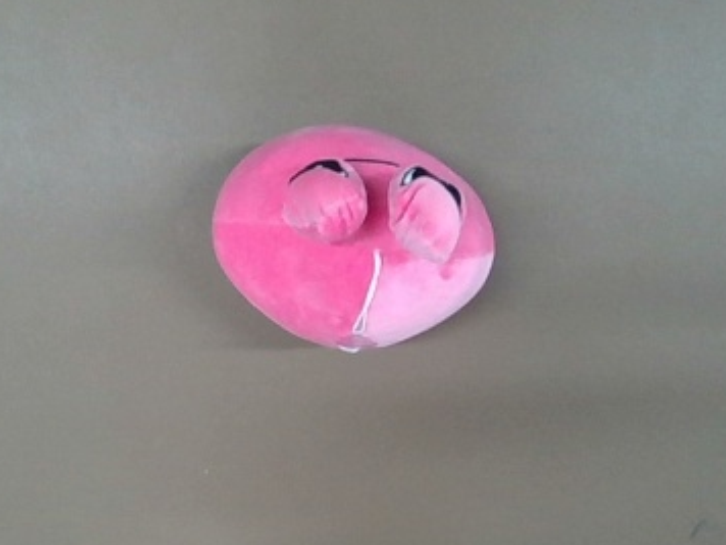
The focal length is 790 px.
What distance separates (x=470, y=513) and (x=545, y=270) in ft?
0.681

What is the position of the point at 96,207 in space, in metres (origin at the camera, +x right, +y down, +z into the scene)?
(-0.208, -0.051, 0.604)

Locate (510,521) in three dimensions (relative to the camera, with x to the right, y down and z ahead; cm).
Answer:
(12.2, 20.7, 65.8)

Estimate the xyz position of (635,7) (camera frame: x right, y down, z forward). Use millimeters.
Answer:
(199, -195, 630)

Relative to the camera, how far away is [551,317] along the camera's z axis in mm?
646

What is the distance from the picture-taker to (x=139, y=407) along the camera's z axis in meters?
0.621

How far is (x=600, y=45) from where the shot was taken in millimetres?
630

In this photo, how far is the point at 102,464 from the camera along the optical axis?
62.2 centimetres

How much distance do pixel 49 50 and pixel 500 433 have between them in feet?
1.522

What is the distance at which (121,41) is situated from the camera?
595mm

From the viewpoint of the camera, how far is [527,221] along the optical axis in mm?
637

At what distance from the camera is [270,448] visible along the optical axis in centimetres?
63.4

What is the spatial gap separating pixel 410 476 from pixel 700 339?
0.835 feet

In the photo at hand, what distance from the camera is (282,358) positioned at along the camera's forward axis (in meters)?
0.628

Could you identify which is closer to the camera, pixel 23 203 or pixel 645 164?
pixel 23 203

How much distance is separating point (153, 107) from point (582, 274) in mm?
357

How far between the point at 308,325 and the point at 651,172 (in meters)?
0.301

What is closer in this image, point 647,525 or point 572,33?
point 572,33

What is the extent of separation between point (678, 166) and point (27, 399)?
21.43 inches

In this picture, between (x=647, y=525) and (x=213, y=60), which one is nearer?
(x=213, y=60)

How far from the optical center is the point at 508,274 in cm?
63.9
